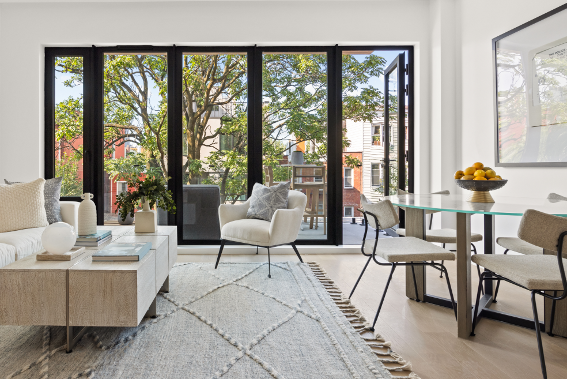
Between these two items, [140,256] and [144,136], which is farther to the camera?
[144,136]

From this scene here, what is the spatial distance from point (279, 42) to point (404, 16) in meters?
1.37

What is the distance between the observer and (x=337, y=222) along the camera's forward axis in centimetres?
448

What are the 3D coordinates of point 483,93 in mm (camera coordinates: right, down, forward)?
(1840, -917, 3911)

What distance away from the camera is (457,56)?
14.1 ft

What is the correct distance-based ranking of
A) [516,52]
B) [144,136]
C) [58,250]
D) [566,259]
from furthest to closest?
1. [144,136]
2. [516,52]
3. [566,259]
4. [58,250]

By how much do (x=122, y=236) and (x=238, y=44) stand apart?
2.61m

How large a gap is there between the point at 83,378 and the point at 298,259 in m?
2.65

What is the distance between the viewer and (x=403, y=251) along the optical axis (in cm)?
242

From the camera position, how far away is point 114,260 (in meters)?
1.94

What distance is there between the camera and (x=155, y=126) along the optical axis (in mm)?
4162

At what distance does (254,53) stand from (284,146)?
1.10 metres

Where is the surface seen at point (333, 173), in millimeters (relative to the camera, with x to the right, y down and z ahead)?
(531, -191, 4452)

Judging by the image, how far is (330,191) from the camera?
447 cm

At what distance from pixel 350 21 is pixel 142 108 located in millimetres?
2477

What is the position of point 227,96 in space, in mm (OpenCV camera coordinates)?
(-646, -1055, 4280)

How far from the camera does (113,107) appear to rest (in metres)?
4.10

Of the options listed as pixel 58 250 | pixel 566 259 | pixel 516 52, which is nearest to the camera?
pixel 58 250

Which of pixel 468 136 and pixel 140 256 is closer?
pixel 140 256

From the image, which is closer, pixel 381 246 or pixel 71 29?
pixel 381 246

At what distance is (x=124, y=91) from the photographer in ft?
13.5

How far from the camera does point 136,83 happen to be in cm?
414

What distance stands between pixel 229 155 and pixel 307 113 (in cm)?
100
